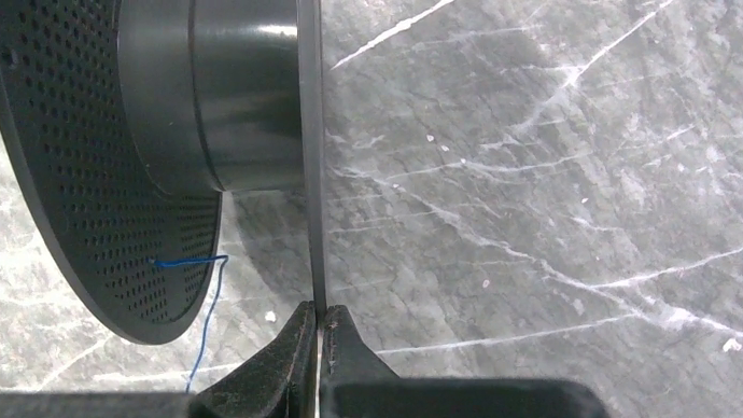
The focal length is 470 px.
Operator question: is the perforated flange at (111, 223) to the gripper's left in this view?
Yes
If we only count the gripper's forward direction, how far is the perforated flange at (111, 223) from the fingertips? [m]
0.033 metres ahead.
